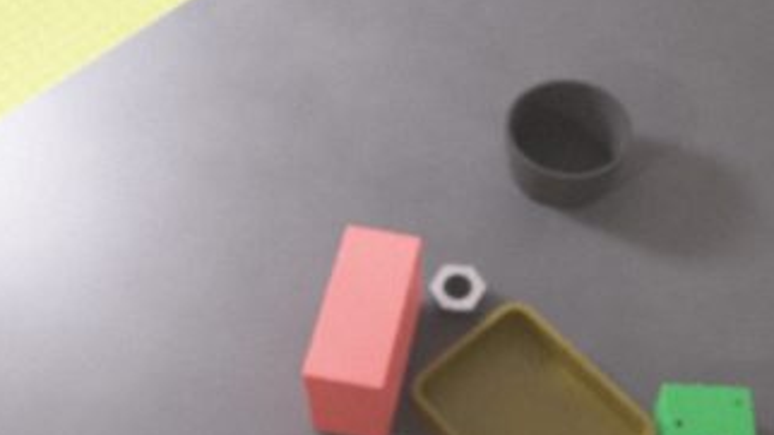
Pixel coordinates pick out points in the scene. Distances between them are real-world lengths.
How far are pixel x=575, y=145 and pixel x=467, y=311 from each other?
20.2 centimetres
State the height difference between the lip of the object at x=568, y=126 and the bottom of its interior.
5.0 centimetres
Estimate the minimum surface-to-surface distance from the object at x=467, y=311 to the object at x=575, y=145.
9.2 centimetres
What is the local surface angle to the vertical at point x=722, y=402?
89 degrees
